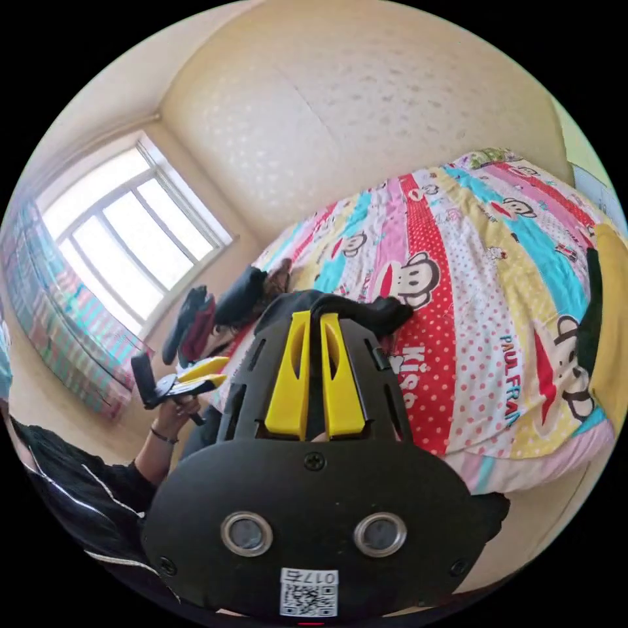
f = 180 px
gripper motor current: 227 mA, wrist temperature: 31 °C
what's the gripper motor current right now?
227 mA
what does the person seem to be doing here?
they seem to be using hand-held grippers to sort or pick up dark bits of clothing, maybe socks.
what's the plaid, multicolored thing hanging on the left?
a curtain
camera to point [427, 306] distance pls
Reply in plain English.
The depth of point [427, 306] is 37.9 centimetres.
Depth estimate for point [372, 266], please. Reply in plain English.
The camera is separated from point [372, 266] by 62.3 centimetres.
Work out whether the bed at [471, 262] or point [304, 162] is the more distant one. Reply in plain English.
Seen from the camera, of the bed at [471, 262] and point [304, 162] the further one is point [304, 162].
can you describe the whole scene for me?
it's a fisheye view of a bright room with pale patterned walls, a window and a curtain. a colorful cartoon monkey print cover is spread out in the middle, with some dark cloth items along its edge. a person in a dark top on the left holds a second gripper, while a black gripper with yellow fingers fills the front.
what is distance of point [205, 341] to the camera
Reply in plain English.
From where the picture was taken, point [205, 341] is about 80.7 centimetres away.
